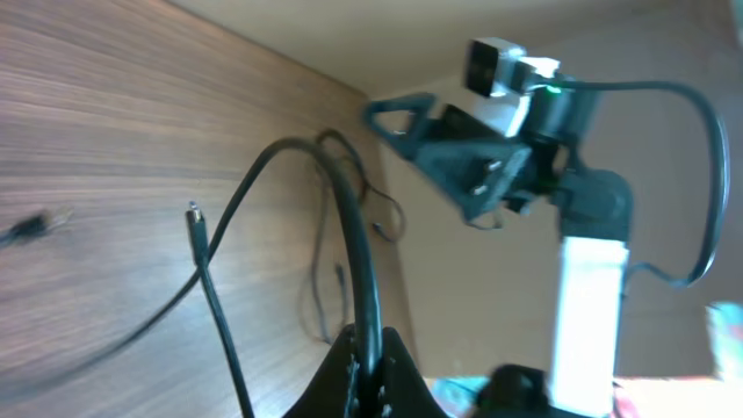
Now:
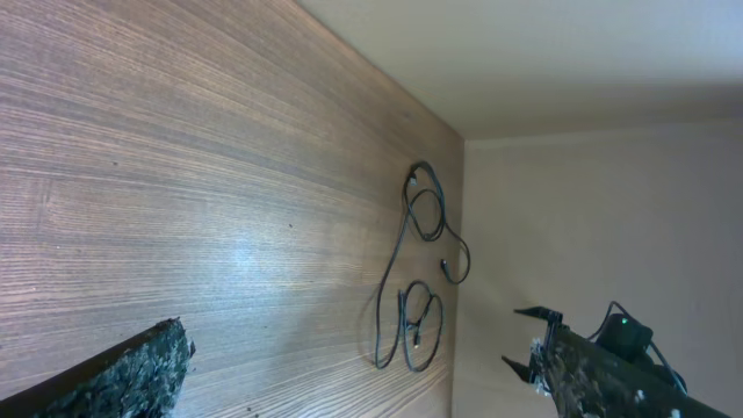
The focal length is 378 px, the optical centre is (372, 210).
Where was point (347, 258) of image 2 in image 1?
[268, 247]
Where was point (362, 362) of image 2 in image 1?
[314, 343]
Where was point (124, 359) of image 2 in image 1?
on the gripper
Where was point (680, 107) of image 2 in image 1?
[557, 25]
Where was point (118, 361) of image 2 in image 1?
on the gripper
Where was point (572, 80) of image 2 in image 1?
[453, 17]
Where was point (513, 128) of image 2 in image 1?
[413, 76]
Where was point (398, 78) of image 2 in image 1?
[279, 48]
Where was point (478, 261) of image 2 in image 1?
[411, 215]
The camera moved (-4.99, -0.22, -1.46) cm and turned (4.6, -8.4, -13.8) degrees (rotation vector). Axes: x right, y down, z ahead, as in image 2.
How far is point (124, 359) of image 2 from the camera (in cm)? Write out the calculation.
Same point in image 1: it moves with the camera, so can't triangulate
Depth by eye ≈ 7.1 cm
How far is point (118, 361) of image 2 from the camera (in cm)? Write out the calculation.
Same point in image 1: it moves with the camera, so can't triangulate
Depth by eye ≈ 7.0 cm
